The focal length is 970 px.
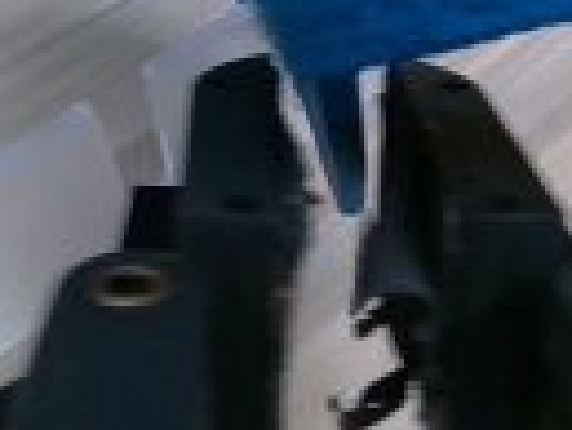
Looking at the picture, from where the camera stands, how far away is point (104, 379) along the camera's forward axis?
6.5 cm

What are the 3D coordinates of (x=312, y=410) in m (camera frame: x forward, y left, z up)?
(0.193, -0.005, -0.037)

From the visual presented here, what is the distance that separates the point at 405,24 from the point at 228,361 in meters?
0.031

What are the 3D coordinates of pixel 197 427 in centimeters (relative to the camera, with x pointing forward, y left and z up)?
(6.2, 0.6, -1.3)

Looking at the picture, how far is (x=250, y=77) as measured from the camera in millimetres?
106

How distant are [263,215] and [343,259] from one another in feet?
0.419

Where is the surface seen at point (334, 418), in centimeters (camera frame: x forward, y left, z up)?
(19.2, -0.9, -3.9)

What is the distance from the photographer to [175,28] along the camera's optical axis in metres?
0.231

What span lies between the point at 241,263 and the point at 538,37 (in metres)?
0.177

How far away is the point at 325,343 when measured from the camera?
20.0cm

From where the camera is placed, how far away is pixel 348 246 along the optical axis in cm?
20.8

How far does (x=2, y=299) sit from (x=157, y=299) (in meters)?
0.102

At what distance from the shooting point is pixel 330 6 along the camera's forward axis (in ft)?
0.226

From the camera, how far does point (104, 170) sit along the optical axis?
0.158 metres

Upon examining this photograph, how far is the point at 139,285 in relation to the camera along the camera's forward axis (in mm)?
76

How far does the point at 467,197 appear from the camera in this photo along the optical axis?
82 millimetres
